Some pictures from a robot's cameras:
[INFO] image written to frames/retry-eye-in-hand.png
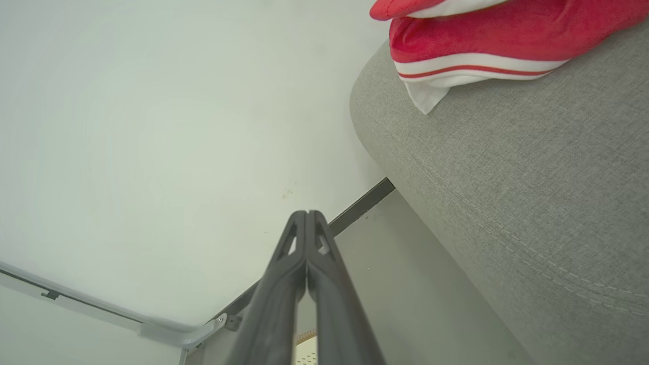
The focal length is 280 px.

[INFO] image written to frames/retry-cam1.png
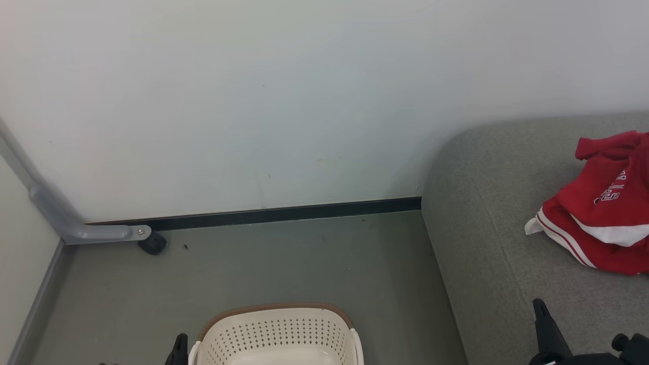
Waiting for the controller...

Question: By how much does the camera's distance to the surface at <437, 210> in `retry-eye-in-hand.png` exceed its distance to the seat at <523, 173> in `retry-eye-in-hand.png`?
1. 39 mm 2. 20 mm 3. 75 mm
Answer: 3

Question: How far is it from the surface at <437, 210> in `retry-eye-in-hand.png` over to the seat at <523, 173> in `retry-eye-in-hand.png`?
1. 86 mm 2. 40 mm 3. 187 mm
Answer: 1

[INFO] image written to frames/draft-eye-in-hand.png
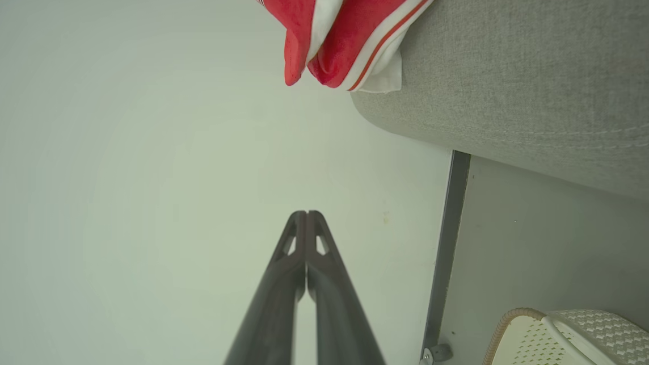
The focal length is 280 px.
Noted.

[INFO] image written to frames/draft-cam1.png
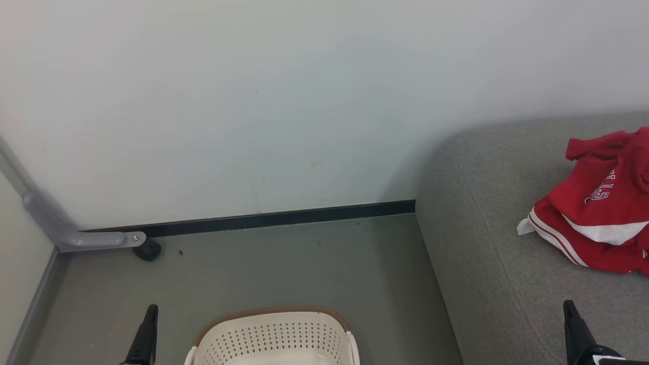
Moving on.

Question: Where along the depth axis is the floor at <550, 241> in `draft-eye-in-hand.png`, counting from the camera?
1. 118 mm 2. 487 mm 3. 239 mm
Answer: 2

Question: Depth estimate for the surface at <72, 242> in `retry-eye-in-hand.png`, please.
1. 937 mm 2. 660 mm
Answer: 2

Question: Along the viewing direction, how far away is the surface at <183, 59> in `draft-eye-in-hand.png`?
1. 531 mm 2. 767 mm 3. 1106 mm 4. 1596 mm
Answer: 1

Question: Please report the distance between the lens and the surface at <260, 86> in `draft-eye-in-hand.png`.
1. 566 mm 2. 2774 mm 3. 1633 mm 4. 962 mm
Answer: 1

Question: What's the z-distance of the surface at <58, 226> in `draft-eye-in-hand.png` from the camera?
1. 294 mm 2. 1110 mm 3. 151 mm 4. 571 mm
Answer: 4

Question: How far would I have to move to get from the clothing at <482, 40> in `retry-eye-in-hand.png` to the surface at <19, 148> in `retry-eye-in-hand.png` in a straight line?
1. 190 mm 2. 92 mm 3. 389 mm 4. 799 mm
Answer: 4

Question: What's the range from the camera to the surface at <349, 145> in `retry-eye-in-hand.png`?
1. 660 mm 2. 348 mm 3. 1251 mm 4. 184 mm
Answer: 1

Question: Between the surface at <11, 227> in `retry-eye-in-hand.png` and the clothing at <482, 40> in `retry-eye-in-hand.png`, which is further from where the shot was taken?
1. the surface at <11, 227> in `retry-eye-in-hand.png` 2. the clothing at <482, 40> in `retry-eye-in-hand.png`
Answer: 1

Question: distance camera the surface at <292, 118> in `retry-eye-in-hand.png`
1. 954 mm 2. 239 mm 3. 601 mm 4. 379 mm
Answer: 3

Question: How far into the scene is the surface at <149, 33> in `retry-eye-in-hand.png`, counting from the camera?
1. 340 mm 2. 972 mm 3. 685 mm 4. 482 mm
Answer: 4

